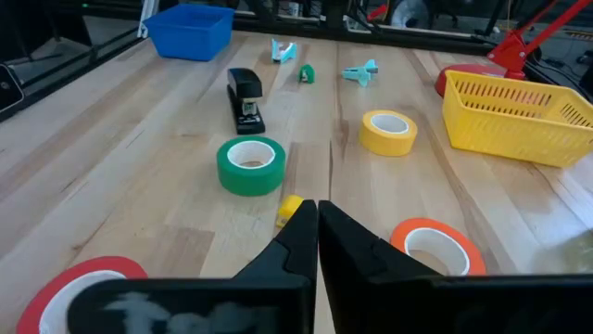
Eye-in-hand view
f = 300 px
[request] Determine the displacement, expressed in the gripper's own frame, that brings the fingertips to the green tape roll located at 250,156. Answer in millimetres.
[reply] left 55, then down 40, then forward 187
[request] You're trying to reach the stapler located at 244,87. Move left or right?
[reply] left
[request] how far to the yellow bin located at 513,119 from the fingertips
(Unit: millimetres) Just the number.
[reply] 296
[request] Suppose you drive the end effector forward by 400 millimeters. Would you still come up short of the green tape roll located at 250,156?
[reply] Nope
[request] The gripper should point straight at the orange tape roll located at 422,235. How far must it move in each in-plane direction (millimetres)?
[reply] right 85, then down 72
